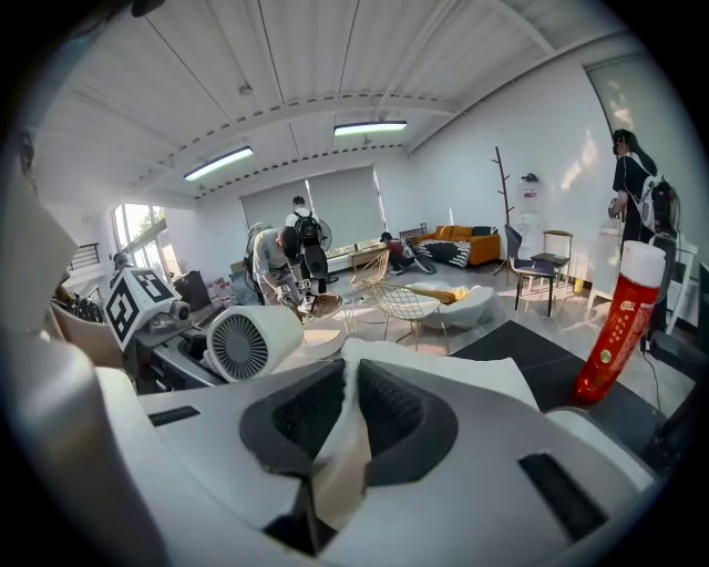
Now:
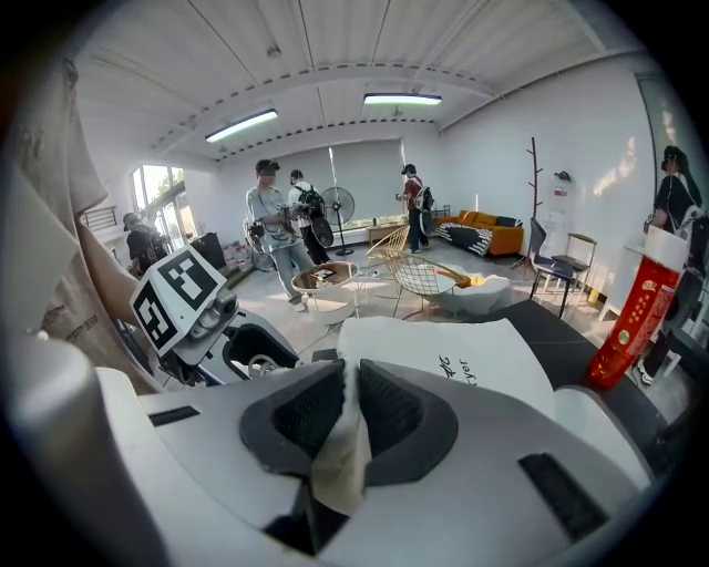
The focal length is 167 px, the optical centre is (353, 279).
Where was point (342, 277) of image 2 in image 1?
[329, 308]
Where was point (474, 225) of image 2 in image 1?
[452, 239]
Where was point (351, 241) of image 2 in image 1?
[335, 269]
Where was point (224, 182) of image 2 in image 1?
[204, 218]
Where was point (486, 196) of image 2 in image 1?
[459, 209]
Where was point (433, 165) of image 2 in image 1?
[405, 187]
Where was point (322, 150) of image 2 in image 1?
[299, 182]
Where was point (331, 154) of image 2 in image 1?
[308, 186]
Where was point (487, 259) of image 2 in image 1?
[469, 270]
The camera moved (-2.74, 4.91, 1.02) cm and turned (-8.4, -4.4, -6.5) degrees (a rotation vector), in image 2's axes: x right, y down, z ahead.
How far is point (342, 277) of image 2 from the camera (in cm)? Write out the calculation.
In image 1: (329, 308)
Lens distortion: small
Corrected for the turn = (329, 308) rotated by (8.4, 4.4, 6.5) degrees = (341, 281)
Shift in y = 281 - 277 = 4 px, too small to triangulate
Depth by eye: about 150.4 cm
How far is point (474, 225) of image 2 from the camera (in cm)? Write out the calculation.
In image 1: (452, 239)
Lens distortion: too large to triangulate
Depth by eye: about 278.6 cm
